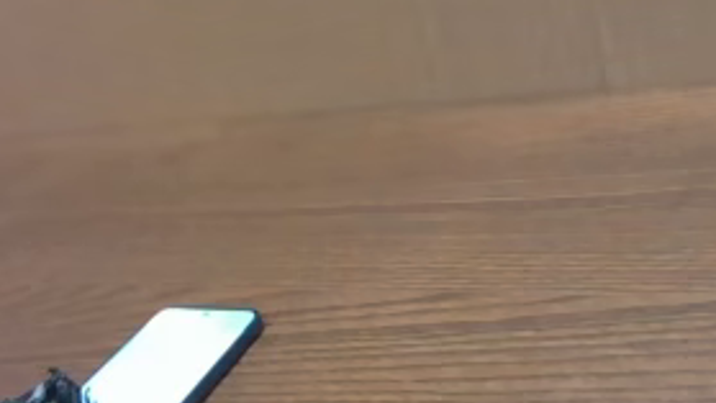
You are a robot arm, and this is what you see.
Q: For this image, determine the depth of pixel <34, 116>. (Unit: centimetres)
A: roughly 95.3 cm
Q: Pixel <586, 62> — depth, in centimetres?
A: roughly 62.6 cm
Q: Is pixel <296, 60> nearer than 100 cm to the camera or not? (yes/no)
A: yes
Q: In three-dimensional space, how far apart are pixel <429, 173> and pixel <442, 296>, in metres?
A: roughly 0.154 m
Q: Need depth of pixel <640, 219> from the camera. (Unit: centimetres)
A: roughly 46.3 cm
